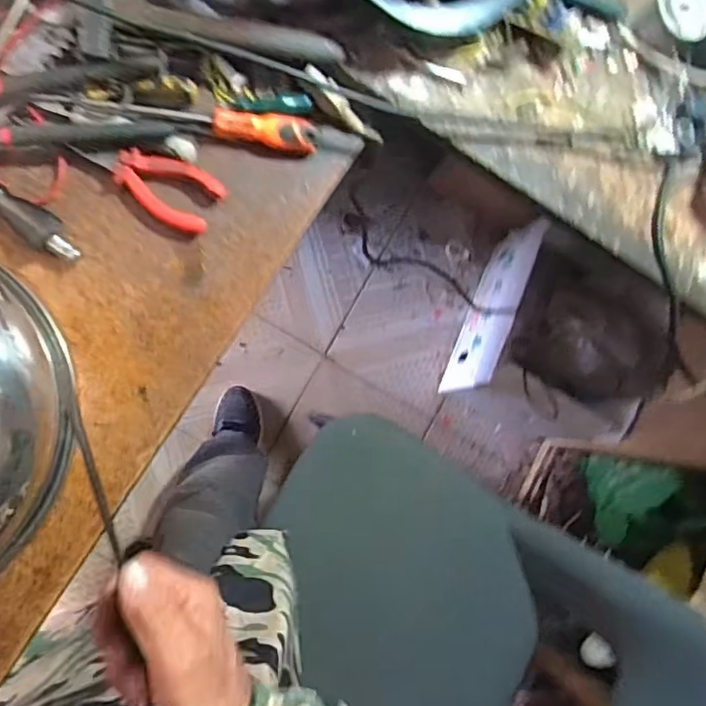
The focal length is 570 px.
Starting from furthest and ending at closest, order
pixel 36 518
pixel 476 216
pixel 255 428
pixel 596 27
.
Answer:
pixel 476 216 > pixel 255 428 > pixel 596 27 > pixel 36 518

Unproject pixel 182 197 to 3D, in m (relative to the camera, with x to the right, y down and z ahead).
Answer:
(-0.150, -0.137, 0.505)

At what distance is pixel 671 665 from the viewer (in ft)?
2.320

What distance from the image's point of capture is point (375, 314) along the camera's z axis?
1.385m

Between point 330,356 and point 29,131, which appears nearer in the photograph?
point 29,131

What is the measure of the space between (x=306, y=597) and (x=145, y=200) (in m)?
1.075

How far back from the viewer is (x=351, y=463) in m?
1.250

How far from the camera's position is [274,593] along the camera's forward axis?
0.597 meters

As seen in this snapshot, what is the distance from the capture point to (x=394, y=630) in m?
1.202

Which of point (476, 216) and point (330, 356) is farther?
point (476, 216)

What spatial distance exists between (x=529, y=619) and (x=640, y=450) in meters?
0.424

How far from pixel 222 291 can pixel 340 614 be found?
999 mm

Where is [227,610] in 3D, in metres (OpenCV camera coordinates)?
(-0.126, 0.259, 0.577)

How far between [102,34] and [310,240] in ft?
2.976

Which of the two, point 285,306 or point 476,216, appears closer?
point 285,306

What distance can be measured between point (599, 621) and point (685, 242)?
54.8cm

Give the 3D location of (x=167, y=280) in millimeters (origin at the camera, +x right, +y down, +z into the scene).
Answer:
(-160, -62, 493)

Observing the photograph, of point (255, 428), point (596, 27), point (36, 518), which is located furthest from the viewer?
point (255, 428)

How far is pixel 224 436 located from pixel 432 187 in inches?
31.77

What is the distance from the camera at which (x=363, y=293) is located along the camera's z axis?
138.5 centimetres

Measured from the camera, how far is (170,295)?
1.613 ft

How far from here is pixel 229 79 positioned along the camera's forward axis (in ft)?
1.661

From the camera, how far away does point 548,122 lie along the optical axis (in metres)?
0.555
